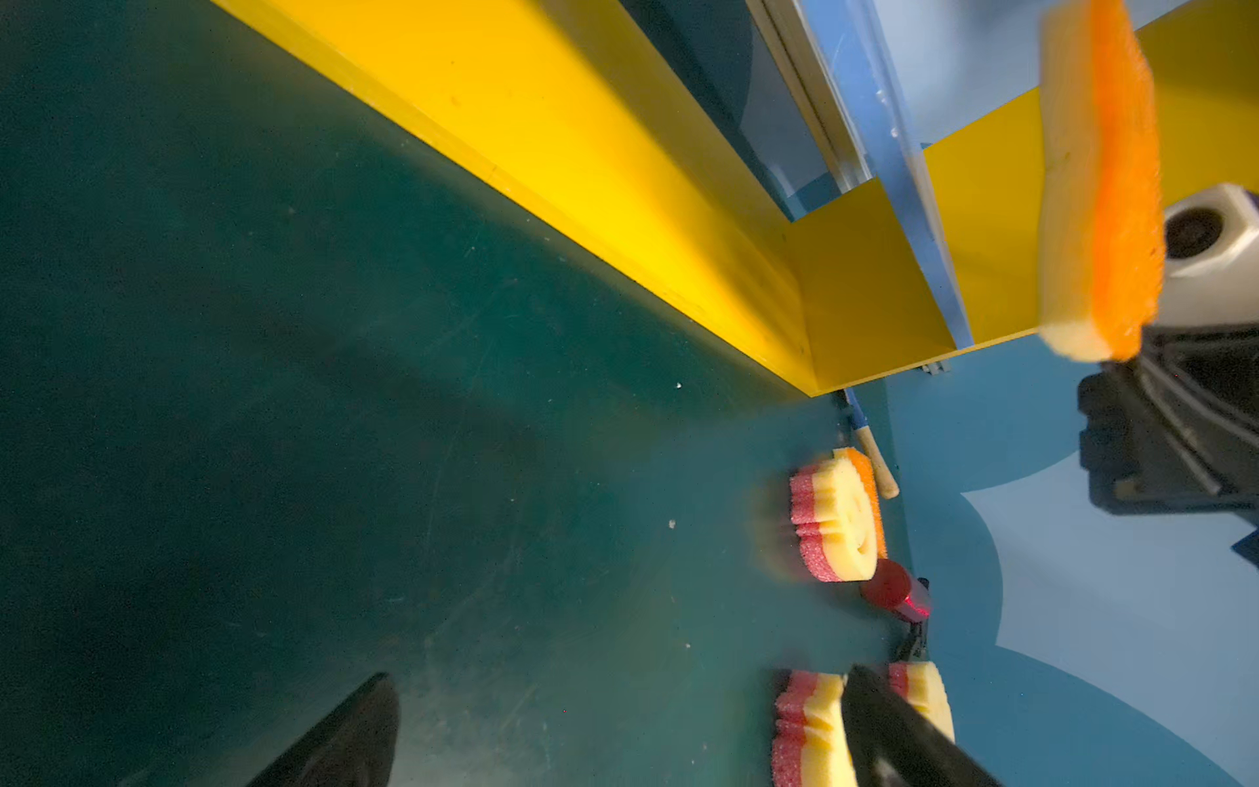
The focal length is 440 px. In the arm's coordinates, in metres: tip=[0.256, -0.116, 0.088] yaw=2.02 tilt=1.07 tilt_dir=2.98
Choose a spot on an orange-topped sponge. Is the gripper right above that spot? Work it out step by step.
Orange-topped sponge: at (1103, 252)
Where the gripper would land: (438, 664)
Gap right in the image ≈ 0.109 m
Gap up in the image ≈ 0.112 m
Image right, in the arm's axes = (cos(yaw), sin(yaw)) = (cos(2.02), sin(2.02)) = (-0.434, 0.901)
Image up, in the arm's axes = (-sin(yaw), cos(yaw)) = (-0.901, -0.434)
Move = gap right × image right + gap up × image up = 0.109 × (-0.434, 0.901) + 0.112 × (-0.901, -0.434) = (-0.148, 0.050) m
New position = tip + move = (0.256, -0.116) + (-0.148, 0.050) = (0.108, -0.066) m
Distance to move = √((-0.148)² + 0.050²) = 0.156 m
Lined up (within 0.02 m)? 0.156 ≥ 0.02, so no
